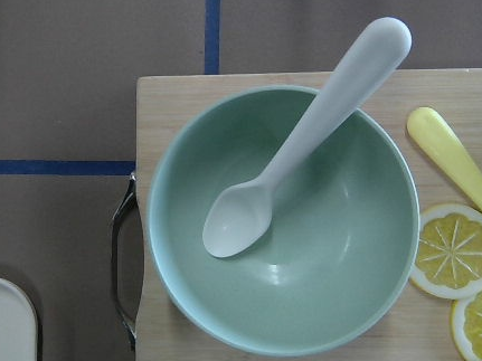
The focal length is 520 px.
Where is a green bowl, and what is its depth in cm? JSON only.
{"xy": [330, 265], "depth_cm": 29.3}
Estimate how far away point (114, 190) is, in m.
0.356
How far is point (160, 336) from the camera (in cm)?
33.3
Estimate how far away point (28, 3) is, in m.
0.366
